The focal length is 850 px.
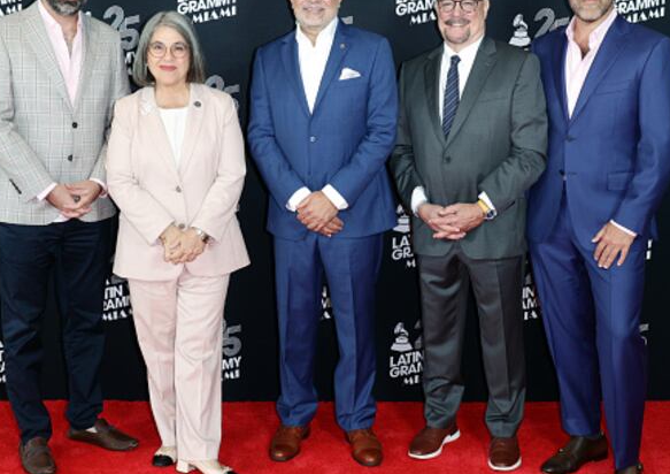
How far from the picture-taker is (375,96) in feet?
11.1

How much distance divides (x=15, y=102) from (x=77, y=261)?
2.28 feet

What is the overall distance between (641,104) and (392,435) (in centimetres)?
180

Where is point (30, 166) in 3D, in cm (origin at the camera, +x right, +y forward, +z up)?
(-118, 326, 27)

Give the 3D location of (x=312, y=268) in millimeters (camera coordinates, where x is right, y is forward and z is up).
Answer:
(-96, 3528, -131)

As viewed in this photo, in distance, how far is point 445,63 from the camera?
3423 millimetres

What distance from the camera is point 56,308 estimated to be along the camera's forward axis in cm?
423

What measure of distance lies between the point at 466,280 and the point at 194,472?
1.36 m

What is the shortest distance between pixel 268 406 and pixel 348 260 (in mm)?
1155

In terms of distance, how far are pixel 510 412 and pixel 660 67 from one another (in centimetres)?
150

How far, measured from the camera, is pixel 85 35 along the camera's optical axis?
3.42m

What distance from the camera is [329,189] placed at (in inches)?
131

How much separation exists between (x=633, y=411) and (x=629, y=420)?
0.13ft

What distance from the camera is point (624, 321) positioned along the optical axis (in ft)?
10.5

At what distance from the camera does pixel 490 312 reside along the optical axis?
345cm

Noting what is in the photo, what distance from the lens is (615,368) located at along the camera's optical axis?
3236 mm

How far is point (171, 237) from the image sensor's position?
3184 millimetres

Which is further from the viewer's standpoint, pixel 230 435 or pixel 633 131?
pixel 230 435

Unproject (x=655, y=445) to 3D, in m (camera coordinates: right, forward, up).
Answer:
(1.40, 3.74, -0.91)
